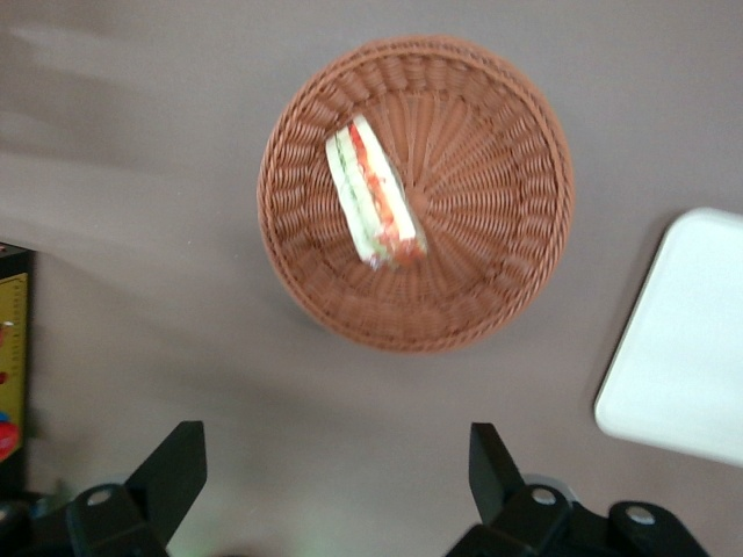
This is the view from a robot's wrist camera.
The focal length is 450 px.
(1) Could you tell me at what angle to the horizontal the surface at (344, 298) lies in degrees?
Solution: 52°
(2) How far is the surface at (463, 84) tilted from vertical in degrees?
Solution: 28°
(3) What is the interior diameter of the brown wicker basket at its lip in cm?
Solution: 27.3 cm
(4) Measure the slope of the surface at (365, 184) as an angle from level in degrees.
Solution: 45°
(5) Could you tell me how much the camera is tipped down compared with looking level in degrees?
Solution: 75°
